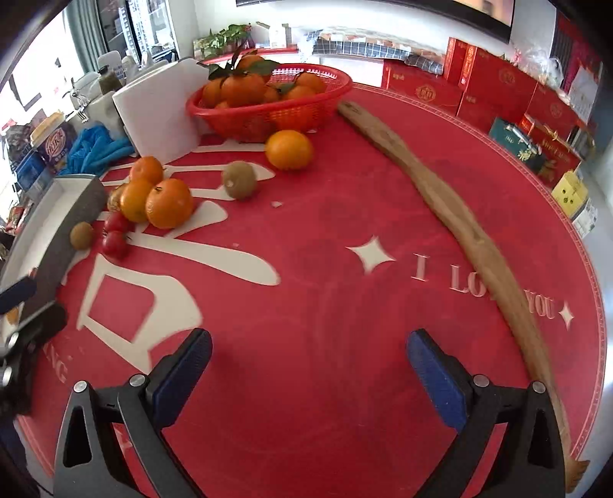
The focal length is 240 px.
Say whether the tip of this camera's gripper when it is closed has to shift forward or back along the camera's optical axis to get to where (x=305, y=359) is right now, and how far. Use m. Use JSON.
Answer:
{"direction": "back", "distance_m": 0.019}

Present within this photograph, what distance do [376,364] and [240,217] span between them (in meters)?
0.125

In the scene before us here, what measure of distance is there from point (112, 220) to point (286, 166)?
0.149 metres

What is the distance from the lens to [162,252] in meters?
0.145

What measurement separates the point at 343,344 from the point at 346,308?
0.019 meters

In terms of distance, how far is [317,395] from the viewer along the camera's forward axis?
0.101 meters

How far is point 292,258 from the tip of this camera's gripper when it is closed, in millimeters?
41

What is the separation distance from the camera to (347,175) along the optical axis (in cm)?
17.5

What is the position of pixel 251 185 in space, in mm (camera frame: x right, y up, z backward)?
(-40, 53, -156)

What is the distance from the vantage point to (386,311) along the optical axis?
0.397ft

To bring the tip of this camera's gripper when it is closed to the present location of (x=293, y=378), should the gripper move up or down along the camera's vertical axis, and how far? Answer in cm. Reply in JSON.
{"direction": "down", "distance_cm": 2.0}

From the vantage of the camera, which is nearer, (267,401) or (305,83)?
(267,401)

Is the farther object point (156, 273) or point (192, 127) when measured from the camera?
point (192, 127)

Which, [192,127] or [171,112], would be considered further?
[192,127]

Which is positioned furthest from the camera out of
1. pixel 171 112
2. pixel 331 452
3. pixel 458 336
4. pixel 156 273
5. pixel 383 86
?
pixel 383 86

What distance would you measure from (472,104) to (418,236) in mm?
1265

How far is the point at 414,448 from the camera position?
0.270ft

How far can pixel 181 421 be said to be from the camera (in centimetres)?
9.2

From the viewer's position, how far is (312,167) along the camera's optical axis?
0.181m

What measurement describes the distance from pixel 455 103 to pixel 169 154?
51.77 inches

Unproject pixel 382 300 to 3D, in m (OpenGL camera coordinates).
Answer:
(0.040, -0.021, -0.124)

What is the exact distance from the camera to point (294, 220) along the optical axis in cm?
15.3

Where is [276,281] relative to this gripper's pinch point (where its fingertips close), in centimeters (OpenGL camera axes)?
(-1.9, 2.6, -0.3)

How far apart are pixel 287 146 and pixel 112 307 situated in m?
0.174

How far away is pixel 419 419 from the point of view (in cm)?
9.1

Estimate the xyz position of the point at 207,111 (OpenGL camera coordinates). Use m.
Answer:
(-0.083, 0.122, -0.151)

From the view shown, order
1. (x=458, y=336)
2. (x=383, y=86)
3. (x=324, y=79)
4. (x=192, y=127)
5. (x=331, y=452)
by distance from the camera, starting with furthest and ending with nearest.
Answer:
(x=383, y=86), (x=324, y=79), (x=192, y=127), (x=458, y=336), (x=331, y=452)
